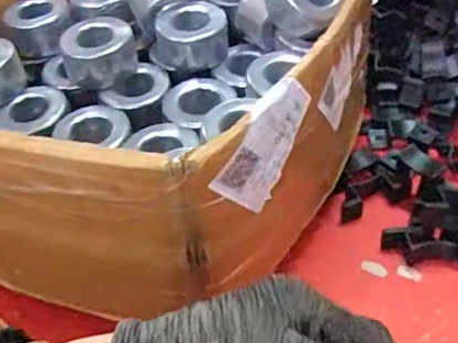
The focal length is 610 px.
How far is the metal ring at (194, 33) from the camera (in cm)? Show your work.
Endpoints: (152, 45), (229, 45)
Physical span ~ 7.0 cm
Span in the image = 229 - 152 = 77 px
Distance from the camera = focal length * physical span / span in the image = 610 * 7.0 / 77 = 55.5 cm
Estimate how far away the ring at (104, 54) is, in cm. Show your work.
Endpoints: (59, 52), (137, 52)
Physical span ~ 7.0 cm
Span in the image = 137 - 59 = 78 px
Distance from the camera = focal length * physical span / span in the image = 610 * 7.0 / 78 = 54.7 cm
